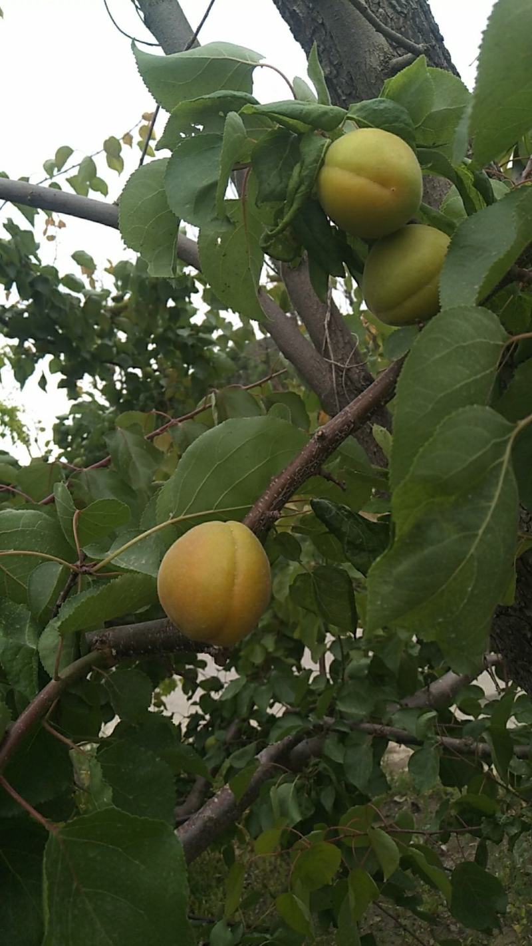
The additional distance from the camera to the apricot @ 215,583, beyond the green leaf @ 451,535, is 85 mm.
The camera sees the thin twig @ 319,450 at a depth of 430 mm.
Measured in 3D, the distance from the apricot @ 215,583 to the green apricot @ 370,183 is 163 mm.
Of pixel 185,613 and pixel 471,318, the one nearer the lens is pixel 471,318.
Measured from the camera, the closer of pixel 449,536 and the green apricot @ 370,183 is pixel 449,536.
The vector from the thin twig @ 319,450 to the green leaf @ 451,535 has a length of 121 mm.
